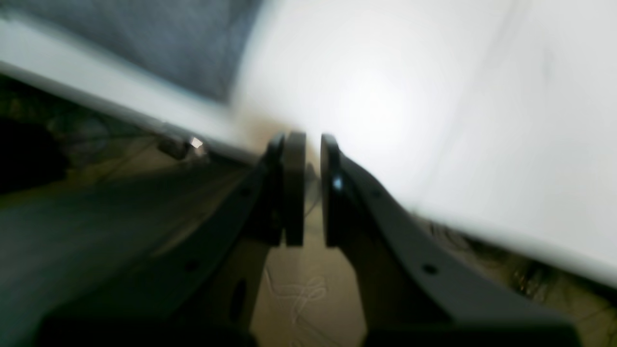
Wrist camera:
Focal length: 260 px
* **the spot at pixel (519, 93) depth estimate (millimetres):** 160
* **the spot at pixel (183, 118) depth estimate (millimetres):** 180
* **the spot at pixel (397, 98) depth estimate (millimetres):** 166
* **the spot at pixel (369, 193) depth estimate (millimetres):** 82
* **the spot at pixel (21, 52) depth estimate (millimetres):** 178
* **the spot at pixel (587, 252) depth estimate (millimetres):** 181
